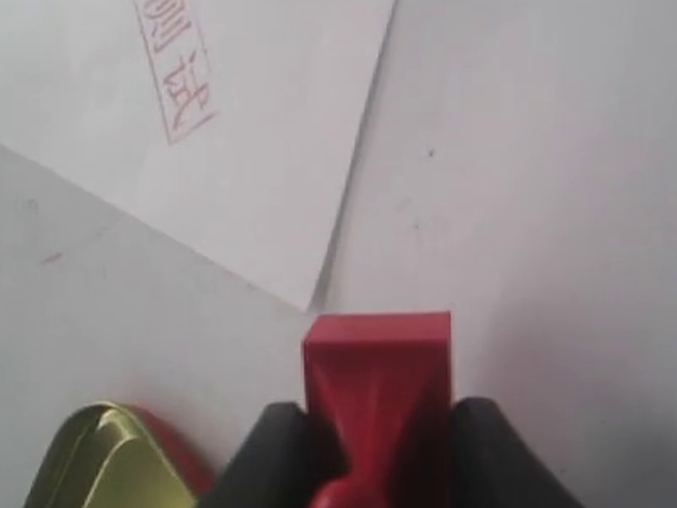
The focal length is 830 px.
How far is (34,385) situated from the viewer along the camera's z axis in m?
0.232

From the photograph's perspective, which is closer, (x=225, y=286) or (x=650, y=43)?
(x=650, y=43)

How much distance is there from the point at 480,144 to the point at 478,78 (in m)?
0.011

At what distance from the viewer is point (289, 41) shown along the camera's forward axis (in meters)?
0.175

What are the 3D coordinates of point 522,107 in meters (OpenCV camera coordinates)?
(0.031, -0.024, 0.138)

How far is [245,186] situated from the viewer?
0.181m

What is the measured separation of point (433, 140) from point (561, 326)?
0.041 metres

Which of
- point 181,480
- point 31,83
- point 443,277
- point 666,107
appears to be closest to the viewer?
point 666,107

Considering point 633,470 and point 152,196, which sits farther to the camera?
point 152,196

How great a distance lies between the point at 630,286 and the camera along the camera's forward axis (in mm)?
125

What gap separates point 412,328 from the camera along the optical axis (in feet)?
0.383

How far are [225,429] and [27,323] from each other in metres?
0.085

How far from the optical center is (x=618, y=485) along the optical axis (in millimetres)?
125

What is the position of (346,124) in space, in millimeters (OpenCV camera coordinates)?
(2, -25, 162)

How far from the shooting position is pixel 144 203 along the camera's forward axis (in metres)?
0.204

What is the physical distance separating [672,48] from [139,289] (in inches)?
5.23

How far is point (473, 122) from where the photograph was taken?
0.144 metres

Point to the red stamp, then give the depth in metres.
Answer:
(380, 385), 0.110 metres
